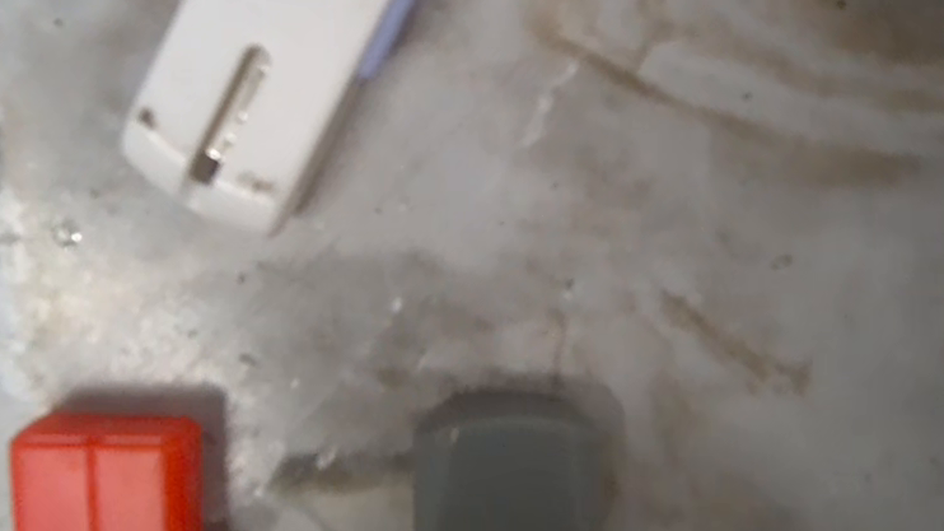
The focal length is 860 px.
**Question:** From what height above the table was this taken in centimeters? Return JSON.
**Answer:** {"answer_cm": 8.6}

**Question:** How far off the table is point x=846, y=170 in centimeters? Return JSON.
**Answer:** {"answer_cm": 0.0}

